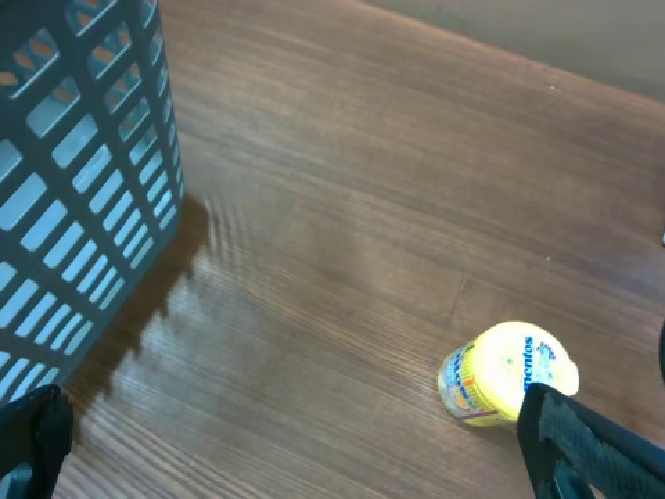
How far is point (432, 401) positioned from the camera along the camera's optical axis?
13.65 inches

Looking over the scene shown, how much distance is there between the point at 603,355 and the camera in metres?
0.375

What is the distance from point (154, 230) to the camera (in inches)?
12.62

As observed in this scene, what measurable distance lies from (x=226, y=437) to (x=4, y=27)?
281mm

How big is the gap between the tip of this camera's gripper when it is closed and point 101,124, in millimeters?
176

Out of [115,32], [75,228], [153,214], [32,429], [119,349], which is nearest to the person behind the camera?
[32,429]

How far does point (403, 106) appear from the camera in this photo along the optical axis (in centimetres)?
47.0

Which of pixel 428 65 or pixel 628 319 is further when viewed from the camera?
pixel 428 65

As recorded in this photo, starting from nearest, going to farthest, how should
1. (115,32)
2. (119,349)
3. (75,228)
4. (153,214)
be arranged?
(115,32) → (75,228) → (153,214) → (119,349)

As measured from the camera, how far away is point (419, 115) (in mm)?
466

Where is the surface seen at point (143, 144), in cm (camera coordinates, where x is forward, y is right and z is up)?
(24.9, -10.8, 6.0)

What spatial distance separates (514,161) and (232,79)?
0.298m

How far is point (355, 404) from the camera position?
340mm

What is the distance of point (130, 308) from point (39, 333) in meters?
0.115

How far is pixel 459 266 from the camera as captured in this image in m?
0.397

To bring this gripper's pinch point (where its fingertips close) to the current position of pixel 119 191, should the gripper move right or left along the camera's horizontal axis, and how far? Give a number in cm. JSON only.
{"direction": "left", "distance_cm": 11.3}

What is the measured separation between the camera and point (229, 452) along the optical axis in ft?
1.041

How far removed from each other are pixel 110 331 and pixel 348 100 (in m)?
0.317

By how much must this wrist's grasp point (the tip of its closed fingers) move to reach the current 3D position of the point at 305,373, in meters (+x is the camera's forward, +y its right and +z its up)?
(0.252, -0.013, -0.062)

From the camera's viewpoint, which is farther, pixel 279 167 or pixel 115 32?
pixel 279 167

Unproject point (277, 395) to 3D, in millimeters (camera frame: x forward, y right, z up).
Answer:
(337, -42, -111)

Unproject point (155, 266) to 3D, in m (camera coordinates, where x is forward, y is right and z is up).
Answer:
(0.370, -0.150, -0.015)

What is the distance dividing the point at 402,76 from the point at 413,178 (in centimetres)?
12.9

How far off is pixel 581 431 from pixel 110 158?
8.95 inches

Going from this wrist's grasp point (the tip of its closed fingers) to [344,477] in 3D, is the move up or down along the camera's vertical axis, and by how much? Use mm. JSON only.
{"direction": "down", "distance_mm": 127}

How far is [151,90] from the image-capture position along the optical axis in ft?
0.759

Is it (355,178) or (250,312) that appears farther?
(355,178)
